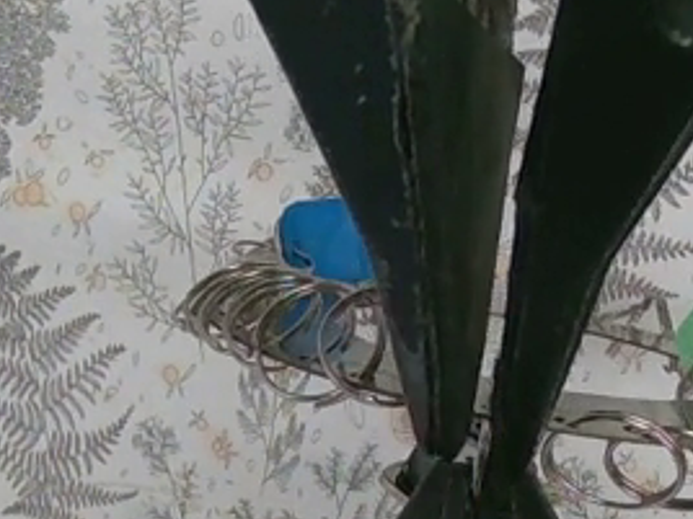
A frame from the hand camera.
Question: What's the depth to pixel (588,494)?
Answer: 42.7 centimetres, roughly.

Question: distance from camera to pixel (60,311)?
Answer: It's about 50.8 centimetres away.

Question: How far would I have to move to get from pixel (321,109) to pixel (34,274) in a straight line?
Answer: Around 43.8 centimetres, point to point.

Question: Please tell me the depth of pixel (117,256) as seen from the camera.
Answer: About 49.6 centimetres from the camera.

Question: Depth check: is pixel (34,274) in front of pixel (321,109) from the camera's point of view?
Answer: nope

